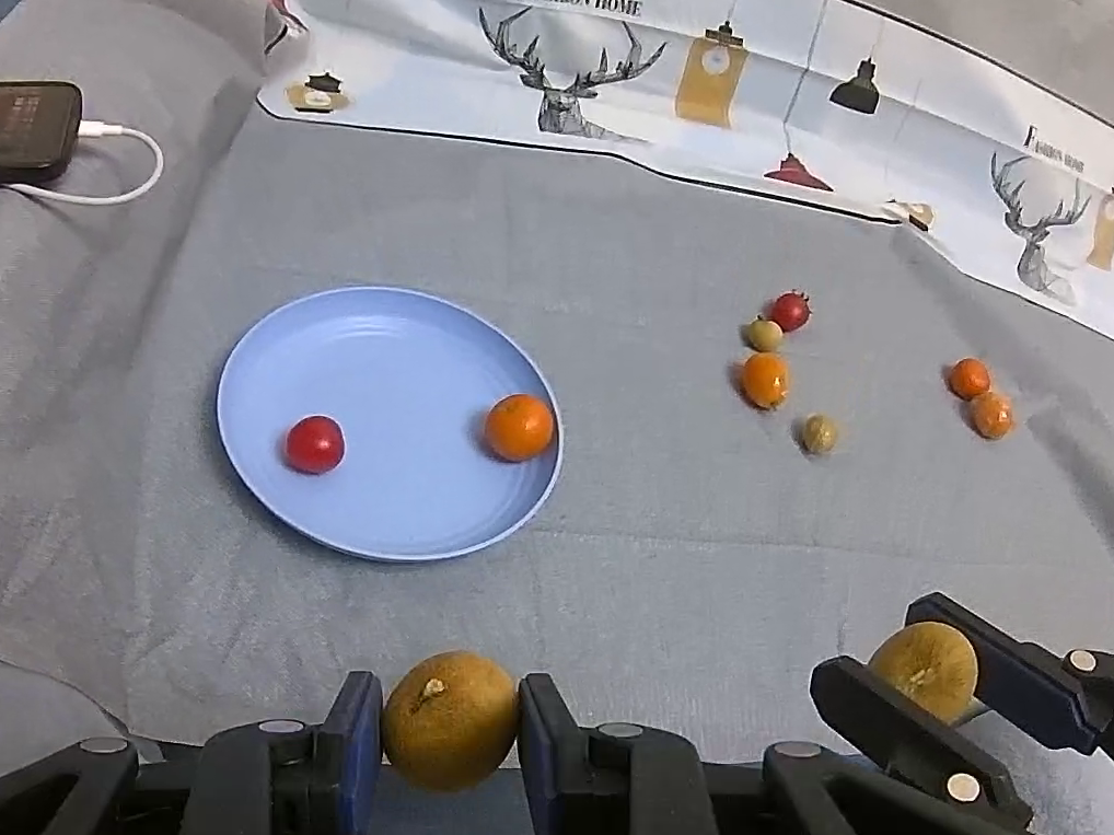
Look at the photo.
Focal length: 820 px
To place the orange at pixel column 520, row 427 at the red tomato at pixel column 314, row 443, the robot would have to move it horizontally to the left in the image.
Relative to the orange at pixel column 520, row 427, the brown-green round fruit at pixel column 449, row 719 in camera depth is closer.
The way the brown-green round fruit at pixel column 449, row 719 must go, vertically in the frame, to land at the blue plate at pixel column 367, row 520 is up.
